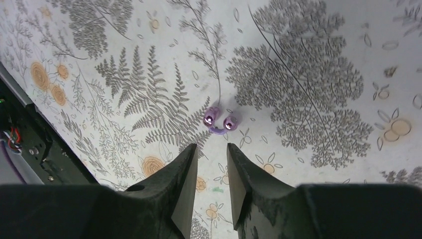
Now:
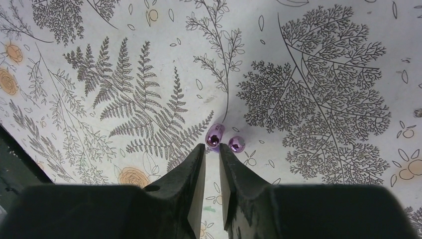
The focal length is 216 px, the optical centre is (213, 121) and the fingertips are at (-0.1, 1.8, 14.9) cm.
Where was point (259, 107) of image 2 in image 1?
[246, 88]
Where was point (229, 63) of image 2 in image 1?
[216, 54]
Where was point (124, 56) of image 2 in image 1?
[137, 61]
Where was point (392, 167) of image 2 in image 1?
[376, 130]
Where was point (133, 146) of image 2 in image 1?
[150, 137]
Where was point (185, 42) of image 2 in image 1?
[181, 41]
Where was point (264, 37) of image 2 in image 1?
[240, 26]
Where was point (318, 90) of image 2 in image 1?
[293, 65]
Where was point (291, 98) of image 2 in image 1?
[271, 76]
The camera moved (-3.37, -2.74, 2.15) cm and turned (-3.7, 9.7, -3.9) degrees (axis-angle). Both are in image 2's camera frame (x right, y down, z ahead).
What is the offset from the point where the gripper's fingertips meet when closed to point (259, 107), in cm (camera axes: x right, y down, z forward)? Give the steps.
Match in image 1: (246, 88)
Lens distortion: small
Corrected for the turn = (246, 88) rotated by (3.7, -9.7, 3.9) degrees = (212, 75)
Parallax in x = 212 - 259 = -47 px
Pixels from centre = 212 - 213 = -1 px
Depth = (focal length * move right - pixels from centre * move ahead) / parallax = (216 * (-3.37) - (-1) * 2.15) / (-47) = (-727.92 - (-2.15)) / (-47) = -725.77 / (-47) = 15.4 cm
Right of the camera = (x - centre x) * depth / focal length = (259 - 213) * 15.4 / 216 = 3.3 cm
Down from the camera = (y - centre y) * depth / focal length = (107 - 121) * 15.4 / 216 = -1.0 cm
From the fingertips = (right, down, depth) - fingertips = (3.3, -1.0, 15.4) - (-0.1, 1.8, 14.9) = (3.4, -2.8, 0.5) cm
Is that point where the fingertips would close? no
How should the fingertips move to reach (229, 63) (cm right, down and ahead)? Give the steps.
Match in image 1: (216, 54)
Lens distortion: small
Corrected for the turn = (216, 54) rotated by (3.7, -9.7, 3.9) degrees = (184, 37)
Parallax in x = 184 - 229 = -45 px
Pixels from centre = 184 - 213 = -29 px
Depth = (focal length * move right - pixels from centre * move ahead) / parallax = (216 * (-3.37) - (-29) * 2.15) / (-45) = (-727.92 - (-62.35)) / (-45) = -665.57 / (-45) = 14.8 cm
Right of the camera = (x - centre x) * depth / focal length = (229 - 213) * 14.8 / 216 = 1.1 cm
Down from the camera = (y - centre y) * depth / focal length = (63 - 121) * 14.8 / 216 = -4.0 cm
From the fingertips = (right, down, depth) - fingertips = (1.1, -4.0, 14.8) - (-0.1, 1.8, 14.9) = (1.2, -5.8, -0.1) cm
Is that point where the fingertips would close? no
